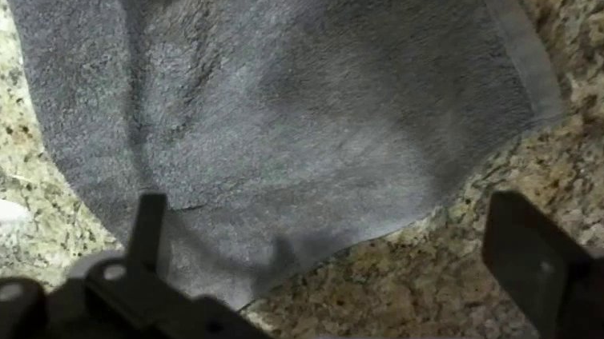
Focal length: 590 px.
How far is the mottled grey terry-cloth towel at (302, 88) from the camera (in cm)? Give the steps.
Physical size: about 34.2 cm
Edges: (30, 88), (557, 88)
Size in pixels = 557 - 30 = 527 px
Distance from the camera = focal length * physical size / size in pixels = 590 * 34.2 / 527 = 38.3 cm
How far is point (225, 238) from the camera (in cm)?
44.2
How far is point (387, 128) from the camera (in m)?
0.398
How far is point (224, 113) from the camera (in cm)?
40.1
